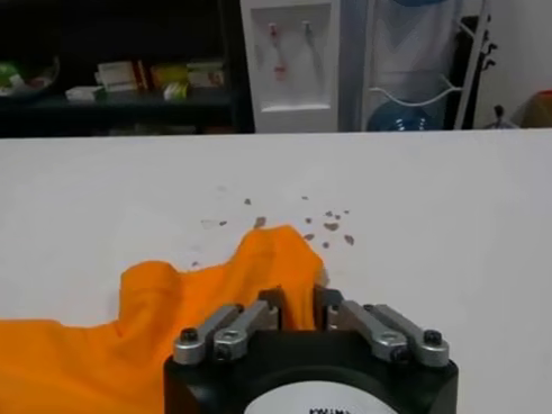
Query: Compute the norm of the vector from the surface at x=3, y=69 to the surface at x=41, y=286. [feet] Just the number.
Result: 5.2
Query: In this picture, how far from the camera is the surface at x=41, y=286 in feet? Just the number.
Result: 0.8
Query: What's the camera depth reading for the surface at x=190, y=59 in feet? Just the number.
Result: 5.1
